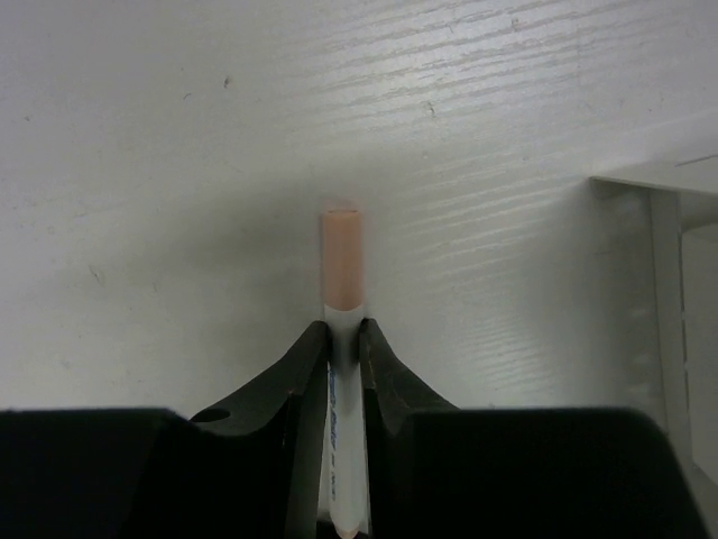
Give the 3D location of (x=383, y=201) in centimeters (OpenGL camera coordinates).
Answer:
(0.7, 2.2, -13.9)

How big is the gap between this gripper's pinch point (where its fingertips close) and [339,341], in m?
0.005

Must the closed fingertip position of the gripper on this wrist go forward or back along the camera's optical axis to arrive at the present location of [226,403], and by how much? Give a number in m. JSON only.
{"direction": "back", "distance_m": 0.068}

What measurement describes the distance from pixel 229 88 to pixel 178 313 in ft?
0.248

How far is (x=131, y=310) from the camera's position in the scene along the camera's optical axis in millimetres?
152

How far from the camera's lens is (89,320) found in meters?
0.153

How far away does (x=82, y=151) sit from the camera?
0.452ft

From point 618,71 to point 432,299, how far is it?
87mm

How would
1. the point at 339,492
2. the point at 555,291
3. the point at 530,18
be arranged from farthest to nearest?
1. the point at 339,492
2. the point at 555,291
3. the point at 530,18

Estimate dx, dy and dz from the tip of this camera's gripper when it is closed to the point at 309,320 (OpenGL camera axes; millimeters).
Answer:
(-12, 3, -2)

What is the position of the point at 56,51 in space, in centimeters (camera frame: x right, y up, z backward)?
(-9.1, 6.6, -13.0)

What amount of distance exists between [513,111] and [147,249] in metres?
0.123

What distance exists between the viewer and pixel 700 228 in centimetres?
11.0

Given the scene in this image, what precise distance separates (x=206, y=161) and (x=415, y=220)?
6.8cm

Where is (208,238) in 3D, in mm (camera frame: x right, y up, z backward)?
(-50, 11, -144)

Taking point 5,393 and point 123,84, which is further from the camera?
point 5,393

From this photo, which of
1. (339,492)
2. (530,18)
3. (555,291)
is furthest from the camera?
(339,492)

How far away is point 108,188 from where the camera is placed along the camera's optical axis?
14.1 cm

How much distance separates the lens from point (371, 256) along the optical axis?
0.144 meters

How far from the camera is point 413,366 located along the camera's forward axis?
6.07 inches

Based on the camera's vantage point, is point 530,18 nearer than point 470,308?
Yes

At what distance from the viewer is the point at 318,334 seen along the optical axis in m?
0.128

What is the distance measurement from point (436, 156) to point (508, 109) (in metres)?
0.025

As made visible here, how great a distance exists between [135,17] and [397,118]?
8.2 centimetres

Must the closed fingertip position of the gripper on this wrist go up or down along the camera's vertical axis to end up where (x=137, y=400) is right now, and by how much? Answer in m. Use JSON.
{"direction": "down", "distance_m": 0.027}

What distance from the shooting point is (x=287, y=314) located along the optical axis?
15.0 cm

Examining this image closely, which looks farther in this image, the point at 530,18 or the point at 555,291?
the point at 555,291
